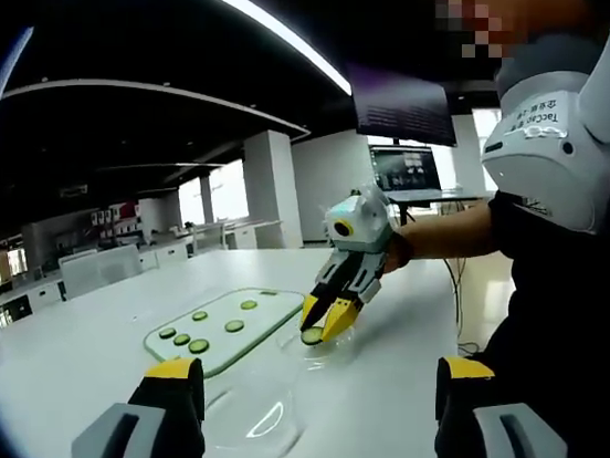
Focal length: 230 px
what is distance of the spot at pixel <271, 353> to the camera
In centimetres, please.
It's 27 cm away.
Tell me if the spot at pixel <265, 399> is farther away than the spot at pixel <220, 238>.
no
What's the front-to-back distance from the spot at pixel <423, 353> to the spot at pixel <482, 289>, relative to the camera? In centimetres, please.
It's 156 cm farther away.
